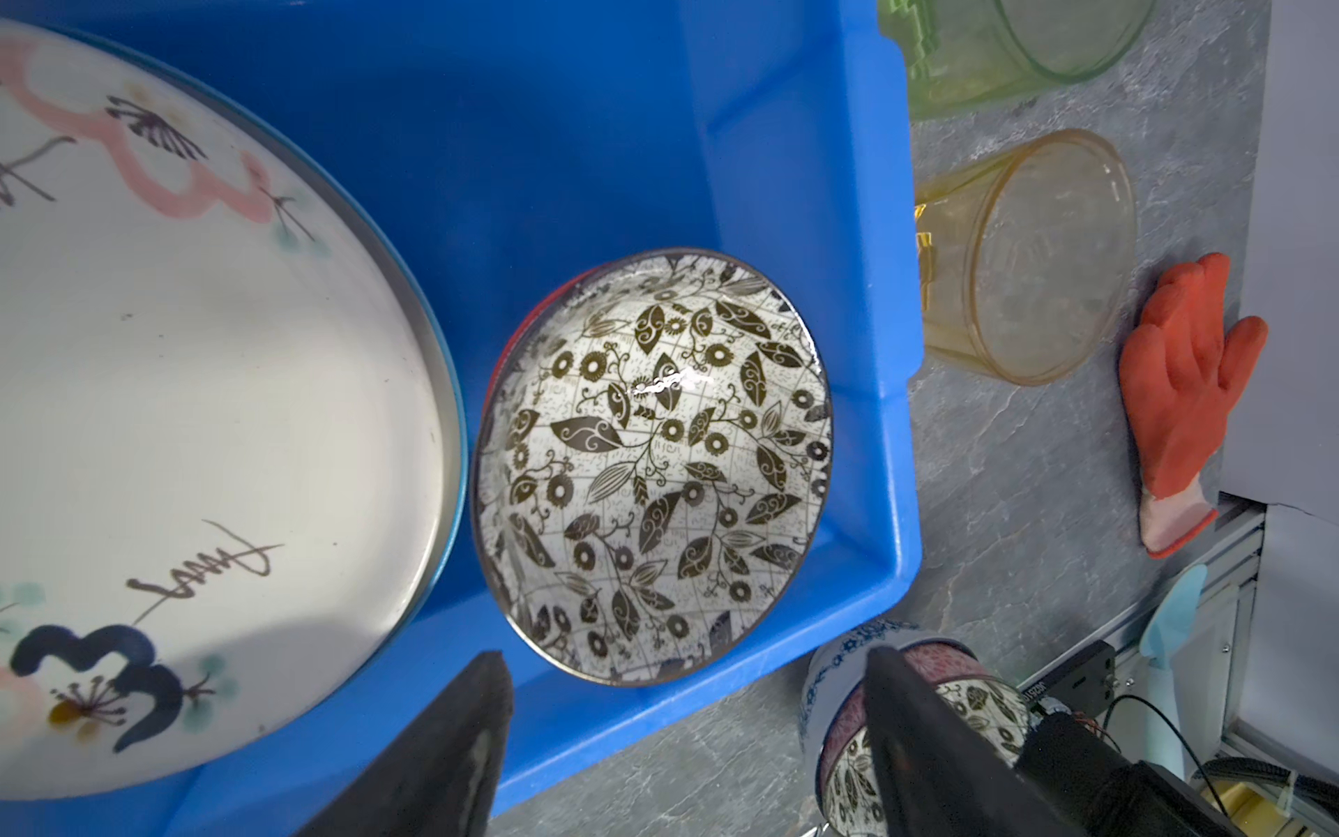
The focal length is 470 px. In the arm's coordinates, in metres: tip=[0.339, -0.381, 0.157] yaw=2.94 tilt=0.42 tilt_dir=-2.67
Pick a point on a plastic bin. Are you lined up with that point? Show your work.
Plastic bin: at (541, 141)
Spot straight below the gripper: (600, 521)
Error right in the picture: about -0.008 m
Error up in the picture: about 0.128 m
Picture right, in the arm's axes = (cos(yaw), sin(yaw)) = (cos(2.94), sin(2.94)) = (-0.980, 0.200)
Picture up, in the arm's axes = (-sin(yaw), cos(yaw)) = (-0.200, -0.980)
Move = error right * picture right + error up * picture up = -0.008 * (-0.980, 0.200) + 0.128 * (-0.200, -0.980) = (-0.018, -0.127) m
New position = tip + move = (0.339, -0.381) + (-0.018, -0.127) = (0.321, -0.508) m
Length of the move = sqrt((-0.018)^2 + (-0.127)^2) = 0.128 m
Lined up (within 0.02 m)? 0.128 >= 0.02, so no
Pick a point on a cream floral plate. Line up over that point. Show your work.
Cream floral plate: at (653, 457)
Spot straight below the gripper: (600, 521)
Error right in the picture: about 0.022 m
Error up in the picture: about 0.017 m
Picture right, in the arm's axes = (cos(yaw), sin(yaw)) = (cos(2.94), sin(2.94)) = (-0.980, 0.200)
Picture up, in the arm's axes = (-sin(yaw), cos(yaw)) = (-0.200, -0.980)
Move = error right * picture right + error up * picture up = 0.022 * (-0.980, 0.200) + 0.017 * (-0.200, -0.980) = (-0.025, -0.012) m
New position = tip + move = (0.339, -0.381) + (-0.025, -0.012) = (0.314, -0.393) m
Length of the move = sqrt((-0.025)^2 + (-0.012)^2) = 0.028 m
Lined up before the move (within 0.02 m)? 0.028 >= 0.02, so no
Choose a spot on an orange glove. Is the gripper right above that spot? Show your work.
Orange glove: at (1183, 373)
Spot straight below the gripper: (600, 521)
Error right in the picture: about 0.416 m
Error up in the picture: about 0.024 m
Picture right, in the arm's axes = (cos(yaw), sin(yaw)) = (cos(2.94), sin(2.94)) = (-0.980, 0.200)
Picture up, in the arm's axes = (-sin(yaw), cos(yaw)) = (-0.200, -0.980)
Move = error right * picture right + error up * picture up = 0.416 * (-0.980, 0.200) + 0.024 * (-0.200, -0.980) = (-0.412, 0.060) m
New position = tip + move = (0.339, -0.381) + (-0.412, 0.060) = (-0.073, -0.321) m
Length of the move = sqrt((-0.412)^2 + 0.060^2) = 0.416 m
Lined up (within 0.02 m)? 0.416 >= 0.02, so no
